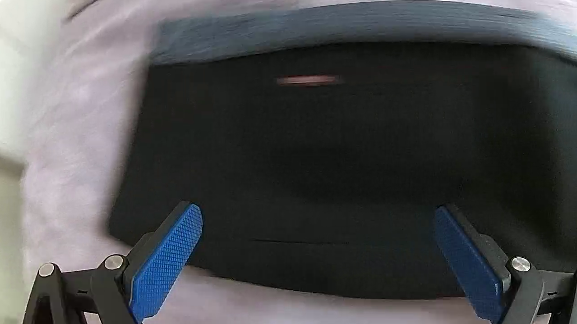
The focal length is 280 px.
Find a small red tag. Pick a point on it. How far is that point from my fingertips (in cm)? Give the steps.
Where the fingertips would meet: at (313, 197), depth: about 13.1 cm
Small red tag: at (308, 79), depth: about 16.3 cm
Ahead = object depth - fingertip depth = 16.3 - 13.1 = 3.2 cm
Right of the fingertips: about -0.3 cm
Down from the fingertips: about -6.1 cm
Straight-line distance = sqrt(ahead^2 + right^2 + down^2) = sqrt(3.2^2 + (-0.3)^2 + (-6.1)^2) = 6.9 cm
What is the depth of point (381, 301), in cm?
13.3
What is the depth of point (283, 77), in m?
0.166
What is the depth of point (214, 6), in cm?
21.1
